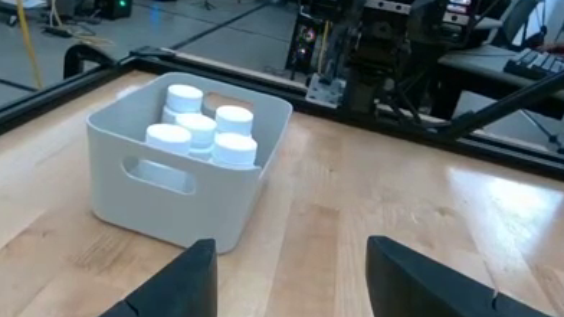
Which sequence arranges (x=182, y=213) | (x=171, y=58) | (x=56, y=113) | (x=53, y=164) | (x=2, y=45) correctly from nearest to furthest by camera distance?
(x=182, y=213), (x=53, y=164), (x=56, y=113), (x=171, y=58), (x=2, y=45)

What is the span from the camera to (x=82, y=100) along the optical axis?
1.902 feet

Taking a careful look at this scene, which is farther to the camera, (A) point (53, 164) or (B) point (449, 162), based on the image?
(B) point (449, 162)

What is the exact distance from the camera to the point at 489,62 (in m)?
1.212

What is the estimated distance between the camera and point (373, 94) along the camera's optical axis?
2.396 ft

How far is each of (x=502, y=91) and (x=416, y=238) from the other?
775mm

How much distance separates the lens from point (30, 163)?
41.7 centimetres

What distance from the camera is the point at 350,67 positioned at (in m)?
0.725

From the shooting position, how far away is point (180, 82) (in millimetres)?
494

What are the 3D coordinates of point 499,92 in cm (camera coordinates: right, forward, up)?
(49.6, 110.9, 14.9)

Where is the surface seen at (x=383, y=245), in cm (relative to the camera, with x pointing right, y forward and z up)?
(2.1, 10.0, -1.8)

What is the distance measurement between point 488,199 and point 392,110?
0.234 meters

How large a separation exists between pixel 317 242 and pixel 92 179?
19.6cm

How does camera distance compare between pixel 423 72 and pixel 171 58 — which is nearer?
pixel 171 58

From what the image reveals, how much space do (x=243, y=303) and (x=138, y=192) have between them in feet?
0.371

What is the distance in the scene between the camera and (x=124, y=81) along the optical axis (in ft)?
2.227

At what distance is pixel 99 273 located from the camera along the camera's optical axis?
1.018ft

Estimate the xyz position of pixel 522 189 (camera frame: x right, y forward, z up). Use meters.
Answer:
(0.326, 0.657, -0.042)

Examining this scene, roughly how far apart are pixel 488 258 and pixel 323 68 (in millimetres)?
479

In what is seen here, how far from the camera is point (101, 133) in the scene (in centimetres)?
32.7

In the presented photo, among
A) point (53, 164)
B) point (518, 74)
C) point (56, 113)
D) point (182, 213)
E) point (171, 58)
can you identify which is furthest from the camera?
point (518, 74)

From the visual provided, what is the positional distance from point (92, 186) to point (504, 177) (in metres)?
0.565

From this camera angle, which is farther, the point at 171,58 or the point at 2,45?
the point at 2,45
